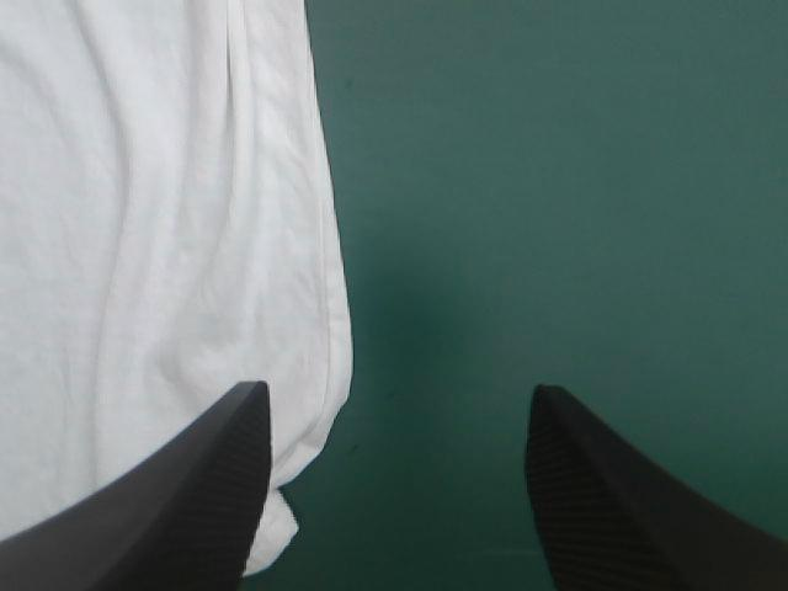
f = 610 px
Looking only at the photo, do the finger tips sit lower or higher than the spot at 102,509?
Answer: Higher.
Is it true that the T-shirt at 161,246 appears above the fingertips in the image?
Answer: Yes.
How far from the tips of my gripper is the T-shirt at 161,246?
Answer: 193 millimetres.
